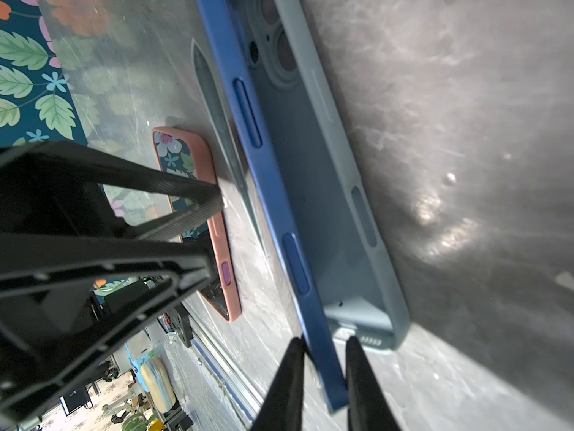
(1) does the camera sit more than 10 cm from the surface at [176, 37]
(Y/N)
Solution: Y
(2) does the camera sit more than 12 cm from the surface at [246, 217]
(Y/N)
Solution: Y
(3) does the camera sit more than 8 cm from the surface at [402, 322]
(Y/N)
Solution: Y
(4) does the camera sit more than 14 cm from the surface at [543, 377]
(Y/N)
Solution: N
(5) does the camera sit more than 4 cm from the surface at [512, 244]
(Y/N)
Solution: Y
(6) does the camera sit more than 3 cm from the surface at [470, 13]
(Y/N)
Solution: Y
(7) What distance separates the surface at [512, 244] from the surface at [176, 37]?
Solution: distance from the surface at [512, 244] to the surface at [176, 37] is roughly 19.3 cm
(8) How much is the distance from the surface at [470, 13] to the surface at [246, 217]?
Solution: Measured in 3D, the distance from the surface at [470, 13] to the surface at [246, 217] is 14.2 cm.
